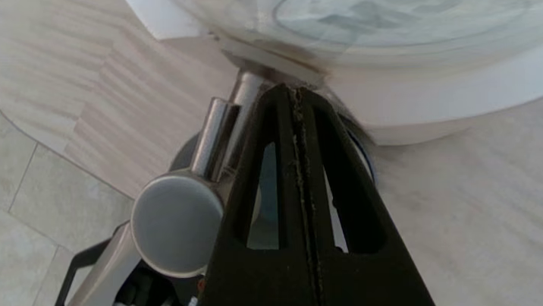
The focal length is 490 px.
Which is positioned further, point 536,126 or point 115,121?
point 115,121

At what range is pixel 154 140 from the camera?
40.2 centimetres

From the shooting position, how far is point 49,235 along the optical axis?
4.132 ft

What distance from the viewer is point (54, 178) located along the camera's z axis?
1.256m

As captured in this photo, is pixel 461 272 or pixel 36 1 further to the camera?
pixel 36 1

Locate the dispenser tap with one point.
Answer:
(185, 191)

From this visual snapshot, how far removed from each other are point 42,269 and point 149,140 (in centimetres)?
104.4

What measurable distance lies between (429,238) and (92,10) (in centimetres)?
33.3

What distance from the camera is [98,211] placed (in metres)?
1.227

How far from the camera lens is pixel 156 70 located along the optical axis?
15.83 inches

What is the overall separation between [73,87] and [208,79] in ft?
0.418

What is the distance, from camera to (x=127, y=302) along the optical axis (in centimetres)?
98.6

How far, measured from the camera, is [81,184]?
1.241m

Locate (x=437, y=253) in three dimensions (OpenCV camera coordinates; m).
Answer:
(0.115, 0.069, 0.353)

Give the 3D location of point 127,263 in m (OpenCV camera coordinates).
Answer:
(-0.289, 0.216, 0.961)

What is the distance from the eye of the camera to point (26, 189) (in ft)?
4.184
